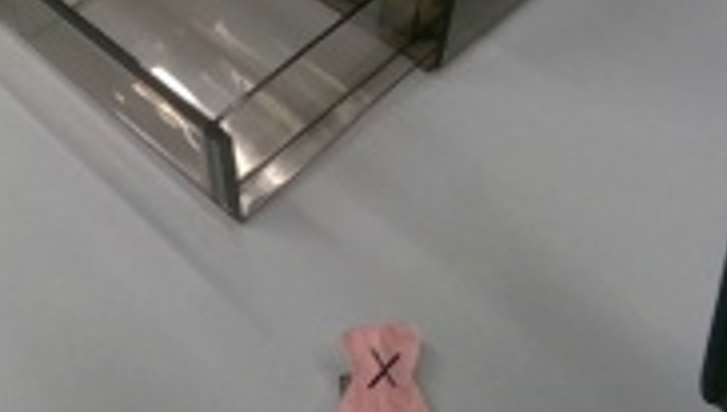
how far apart the point at [565, 202] and the point at [137, 374]
Measure in metres. Answer in a sentence. Measured point to point, the point at [565, 202] and the point at [137, 374] are 0.097 m apart.
Estimate how far the point at [393, 202] lies from the point at [661, 134] in the physical scene. Measure in metres. Answer in a sentence. The straight-line distance between the point at [661, 134] and the point at [393, 202] is 0.064 m.
How far into the scene is the point at [661, 134], counting from the camera? Measure in metres. Answer in a sentence. Along the camera's viewing axis, the point at [661, 134] is 0.211 m out.
Quick one: depth of the point at [137, 374]? Measure in metres. Answer in a sentence. Relative to the camera, the point at [137, 374] sits at a depth of 0.165 m.
